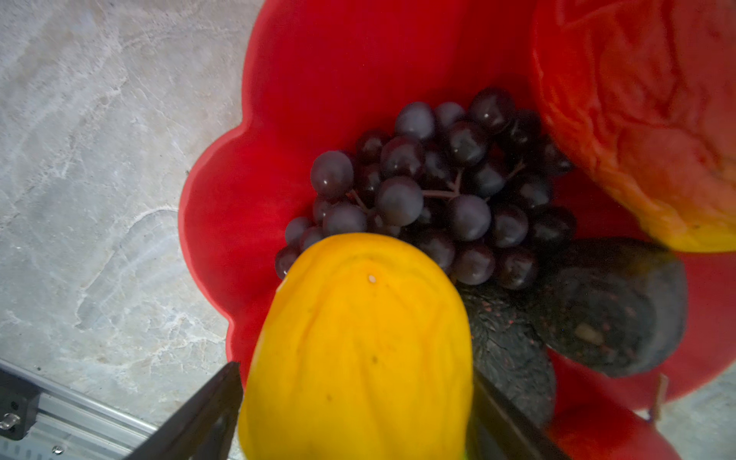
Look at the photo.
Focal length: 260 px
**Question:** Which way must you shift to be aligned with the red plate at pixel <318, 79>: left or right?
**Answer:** Left.

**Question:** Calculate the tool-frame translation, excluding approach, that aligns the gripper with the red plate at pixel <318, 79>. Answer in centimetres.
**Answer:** Left: 1.0 centimetres, up: 9.1 centimetres.

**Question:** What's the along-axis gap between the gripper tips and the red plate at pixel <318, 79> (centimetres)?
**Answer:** 5.6 centimetres.

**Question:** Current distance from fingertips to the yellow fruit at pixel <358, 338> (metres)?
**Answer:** 0.039 metres.

